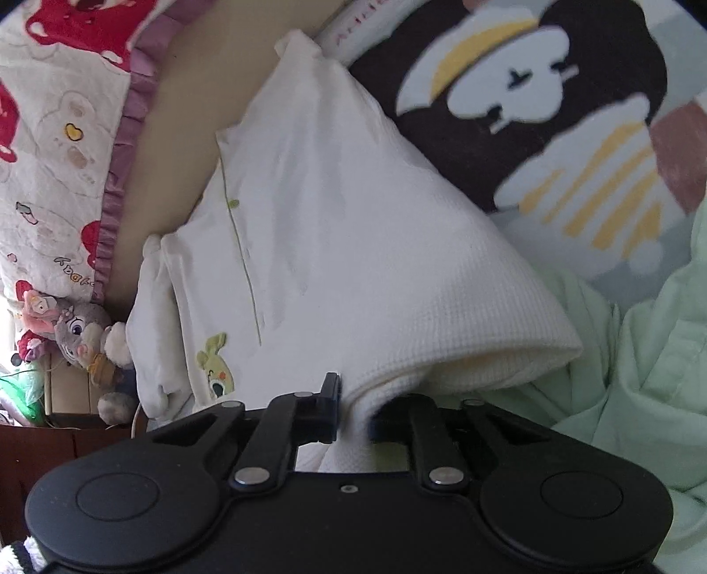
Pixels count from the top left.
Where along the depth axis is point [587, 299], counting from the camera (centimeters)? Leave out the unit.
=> 12.6
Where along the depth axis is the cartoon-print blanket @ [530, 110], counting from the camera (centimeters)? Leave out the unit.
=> 16.2
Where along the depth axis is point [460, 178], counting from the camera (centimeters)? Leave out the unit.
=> 20.2
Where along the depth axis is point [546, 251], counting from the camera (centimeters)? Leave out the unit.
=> 15.8
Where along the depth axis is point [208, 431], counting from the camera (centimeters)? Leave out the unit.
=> 7.3
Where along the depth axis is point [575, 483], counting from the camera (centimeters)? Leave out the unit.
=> 4.6
